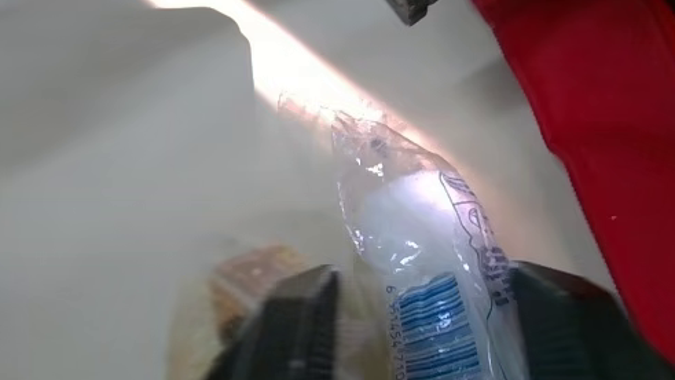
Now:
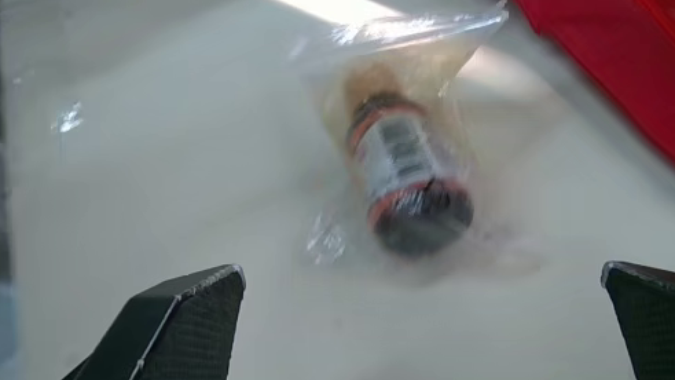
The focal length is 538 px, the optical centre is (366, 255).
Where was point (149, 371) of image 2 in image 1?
on the gripper
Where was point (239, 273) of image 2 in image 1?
on the gripper
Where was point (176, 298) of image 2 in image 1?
on the gripper
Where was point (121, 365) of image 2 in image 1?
on the gripper
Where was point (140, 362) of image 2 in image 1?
on the gripper
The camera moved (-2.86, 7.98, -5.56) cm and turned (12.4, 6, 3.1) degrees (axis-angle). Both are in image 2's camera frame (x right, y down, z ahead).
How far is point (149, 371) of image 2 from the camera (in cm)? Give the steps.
In image 1: it moves with the camera, so can't triangulate
Estimated depth ≈ 6.2 cm
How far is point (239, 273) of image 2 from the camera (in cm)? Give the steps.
In image 1: it moves with the camera, so can't triangulate
Estimated depth ≈ 10.2 cm
